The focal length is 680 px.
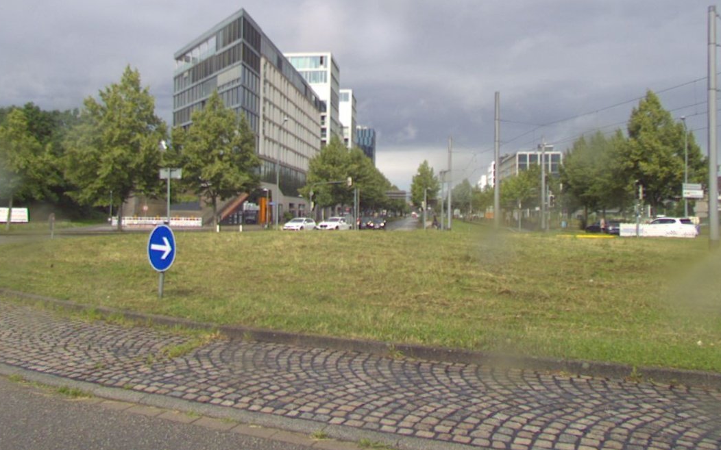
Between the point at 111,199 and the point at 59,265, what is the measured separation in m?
41.5

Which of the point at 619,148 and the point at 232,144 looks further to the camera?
the point at 619,148

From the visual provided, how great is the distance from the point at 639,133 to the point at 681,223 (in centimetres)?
2388

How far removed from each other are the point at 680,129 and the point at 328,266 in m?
67.9

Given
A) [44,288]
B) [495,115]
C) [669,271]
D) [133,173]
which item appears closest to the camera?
[44,288]

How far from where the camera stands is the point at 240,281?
10900 mm

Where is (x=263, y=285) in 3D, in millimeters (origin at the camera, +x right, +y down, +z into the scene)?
(-1477, 883, 10360)

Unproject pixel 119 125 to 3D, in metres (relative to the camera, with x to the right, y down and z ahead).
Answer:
(-19.53, -7.85, 53.97)

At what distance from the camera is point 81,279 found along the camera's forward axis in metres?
11.2

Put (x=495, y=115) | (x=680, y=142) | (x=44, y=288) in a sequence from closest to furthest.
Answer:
(x=44, y=288) → (x=495, y=115) → (x=680, y=142)

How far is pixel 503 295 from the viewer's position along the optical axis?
9526 mm

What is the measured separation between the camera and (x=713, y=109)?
24988 millimetres

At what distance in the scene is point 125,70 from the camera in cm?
5592

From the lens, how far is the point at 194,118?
6085 cm

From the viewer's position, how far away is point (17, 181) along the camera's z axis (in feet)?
157

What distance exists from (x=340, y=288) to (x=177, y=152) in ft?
174

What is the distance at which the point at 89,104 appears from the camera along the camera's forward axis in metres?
54.3

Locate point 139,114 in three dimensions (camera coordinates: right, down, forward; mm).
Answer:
(-19218, -9273, 57797)

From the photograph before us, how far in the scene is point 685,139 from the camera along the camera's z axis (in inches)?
2776

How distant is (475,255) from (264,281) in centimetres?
714

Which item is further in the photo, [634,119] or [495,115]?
[634,119]

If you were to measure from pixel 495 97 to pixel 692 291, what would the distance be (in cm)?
3297
